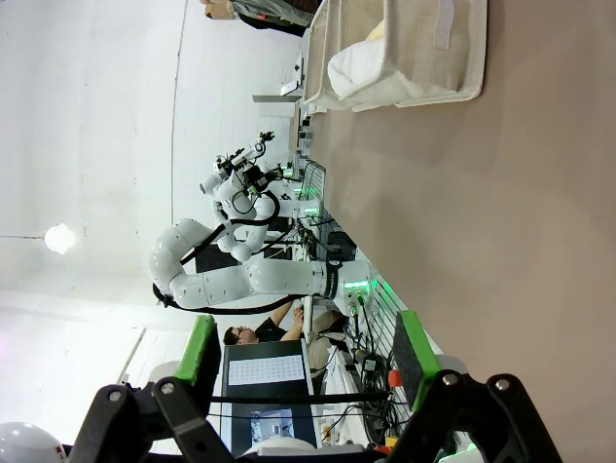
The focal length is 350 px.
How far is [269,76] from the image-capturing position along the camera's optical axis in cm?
479.8

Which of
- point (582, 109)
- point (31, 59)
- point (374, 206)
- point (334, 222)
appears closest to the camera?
point (582, 109)

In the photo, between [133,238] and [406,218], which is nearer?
[406,218]

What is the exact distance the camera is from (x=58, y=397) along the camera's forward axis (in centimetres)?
245.1

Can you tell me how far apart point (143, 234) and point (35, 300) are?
6.240ft

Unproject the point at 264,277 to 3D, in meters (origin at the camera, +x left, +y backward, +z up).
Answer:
(0.131, -1.043, -0.136)

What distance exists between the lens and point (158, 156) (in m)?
4.575

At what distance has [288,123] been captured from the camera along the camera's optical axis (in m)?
4.510

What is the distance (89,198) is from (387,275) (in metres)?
4.974

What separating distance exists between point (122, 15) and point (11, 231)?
11.721 feet

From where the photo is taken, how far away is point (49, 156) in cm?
401.7

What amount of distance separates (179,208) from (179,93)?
1642 mm

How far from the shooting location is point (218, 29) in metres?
4.425

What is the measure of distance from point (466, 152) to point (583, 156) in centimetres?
18.4

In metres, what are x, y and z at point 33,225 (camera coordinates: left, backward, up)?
(4.044, -4.104, 0.105)

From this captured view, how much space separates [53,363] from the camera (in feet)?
9.300

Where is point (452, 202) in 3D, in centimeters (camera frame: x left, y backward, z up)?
(-18.6, -43.0, 3.8)

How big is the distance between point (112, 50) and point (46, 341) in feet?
12.875

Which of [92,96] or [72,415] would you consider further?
[92,96]

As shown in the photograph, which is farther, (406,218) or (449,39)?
(406,218)

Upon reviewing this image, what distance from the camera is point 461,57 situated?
1.157ft

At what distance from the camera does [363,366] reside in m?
1.027

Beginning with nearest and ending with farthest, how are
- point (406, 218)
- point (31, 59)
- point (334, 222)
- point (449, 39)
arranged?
point (449, 39) < point (406, 218) < point (334, 222) < point (31, 59)
